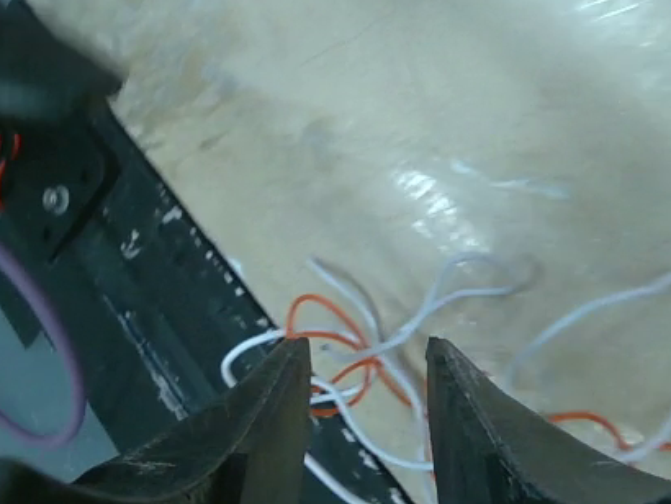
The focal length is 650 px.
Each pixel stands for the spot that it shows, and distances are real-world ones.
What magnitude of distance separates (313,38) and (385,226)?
8.5 cm

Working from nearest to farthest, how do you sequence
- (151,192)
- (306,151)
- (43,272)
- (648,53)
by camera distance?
(648,53)
(306,151)
(151,192)
(43,272)

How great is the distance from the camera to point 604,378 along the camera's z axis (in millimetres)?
213

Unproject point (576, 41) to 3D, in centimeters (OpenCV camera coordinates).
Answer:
(8.3, -7.2, 21.8)

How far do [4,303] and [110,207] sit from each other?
95 mm

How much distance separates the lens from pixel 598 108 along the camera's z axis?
21.5cm

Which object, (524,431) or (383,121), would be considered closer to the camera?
(524,431)

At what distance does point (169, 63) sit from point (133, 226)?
0.263ft

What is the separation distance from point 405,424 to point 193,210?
13.9 centimetres

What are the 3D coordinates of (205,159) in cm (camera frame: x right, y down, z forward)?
(-5.9, -4.2, 30.2)

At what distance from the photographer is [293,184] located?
27.7 cm

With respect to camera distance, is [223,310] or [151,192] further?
[151,192]

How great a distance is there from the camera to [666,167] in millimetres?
204

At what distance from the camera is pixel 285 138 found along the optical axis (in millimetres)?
279

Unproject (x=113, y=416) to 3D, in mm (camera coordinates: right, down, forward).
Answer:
(-110, 82, 323)

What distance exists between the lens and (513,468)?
71 mm

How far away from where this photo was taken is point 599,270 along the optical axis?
21.4cm

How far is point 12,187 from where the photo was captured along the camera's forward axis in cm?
35.7

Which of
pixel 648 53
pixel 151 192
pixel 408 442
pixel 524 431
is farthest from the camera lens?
pixel 151 192

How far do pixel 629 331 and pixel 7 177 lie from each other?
1.056 feet

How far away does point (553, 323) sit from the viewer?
222 millimetres

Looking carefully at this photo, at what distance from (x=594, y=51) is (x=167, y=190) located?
0.197 m

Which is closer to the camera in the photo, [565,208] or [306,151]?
[565,208]
